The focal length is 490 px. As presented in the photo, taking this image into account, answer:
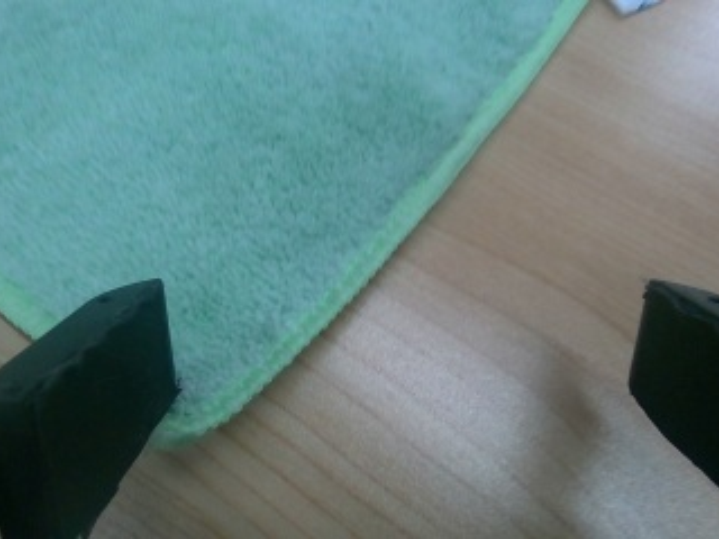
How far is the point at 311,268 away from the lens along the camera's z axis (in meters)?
0.12

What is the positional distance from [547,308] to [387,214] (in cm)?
4.6

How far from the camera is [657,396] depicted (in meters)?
0.08

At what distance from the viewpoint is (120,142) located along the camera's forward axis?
0.14m

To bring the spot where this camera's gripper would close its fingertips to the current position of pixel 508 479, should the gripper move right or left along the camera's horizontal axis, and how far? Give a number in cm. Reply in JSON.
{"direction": "right", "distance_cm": 2.4}

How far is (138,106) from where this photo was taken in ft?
0.46

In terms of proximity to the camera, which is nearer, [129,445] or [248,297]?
[129,445]

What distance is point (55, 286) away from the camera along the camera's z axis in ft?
0.39

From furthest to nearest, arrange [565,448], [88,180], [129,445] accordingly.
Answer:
[88,180] > [565,448] > [129,445]

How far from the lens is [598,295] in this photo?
0.397 ft

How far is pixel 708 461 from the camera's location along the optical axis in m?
0.07

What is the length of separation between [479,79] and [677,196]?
0.07m

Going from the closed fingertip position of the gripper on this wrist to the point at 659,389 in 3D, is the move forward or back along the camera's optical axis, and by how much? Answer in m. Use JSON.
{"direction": "back", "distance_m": 0.030}

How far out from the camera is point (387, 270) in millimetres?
122

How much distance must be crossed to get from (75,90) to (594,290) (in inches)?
6.12

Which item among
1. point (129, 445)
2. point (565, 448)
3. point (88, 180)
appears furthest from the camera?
point (88, 180)

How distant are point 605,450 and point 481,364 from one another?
32mm

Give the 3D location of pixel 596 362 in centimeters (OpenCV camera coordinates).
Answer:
(5.6, 2.2, 11.4)

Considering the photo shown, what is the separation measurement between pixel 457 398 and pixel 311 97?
9.4 centimetres

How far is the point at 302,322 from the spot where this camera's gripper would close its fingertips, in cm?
2.2

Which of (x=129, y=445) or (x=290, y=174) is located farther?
(x=290, y=174)

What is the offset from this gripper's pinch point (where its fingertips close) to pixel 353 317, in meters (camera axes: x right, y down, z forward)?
(-0.009, 0.003, 0.004)

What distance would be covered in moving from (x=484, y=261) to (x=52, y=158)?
120mm

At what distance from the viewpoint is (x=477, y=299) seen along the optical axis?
120 millimetres

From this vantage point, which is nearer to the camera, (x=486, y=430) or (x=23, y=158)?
(x=486, y=430)

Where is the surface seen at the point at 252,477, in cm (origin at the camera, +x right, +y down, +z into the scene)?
(-2.3, 4.4, 10.2)

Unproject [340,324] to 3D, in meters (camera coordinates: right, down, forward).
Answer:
(-0.005, 0.013, 0.116)
